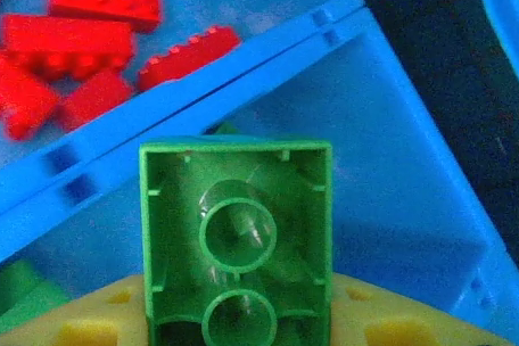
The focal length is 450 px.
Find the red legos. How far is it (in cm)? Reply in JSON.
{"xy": [62, 43], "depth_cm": 22.2}
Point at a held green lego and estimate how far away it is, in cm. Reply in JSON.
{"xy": [237, 254], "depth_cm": 7.7}
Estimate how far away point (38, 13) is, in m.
0.252
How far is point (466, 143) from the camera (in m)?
0.272
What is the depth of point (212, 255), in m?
0.073
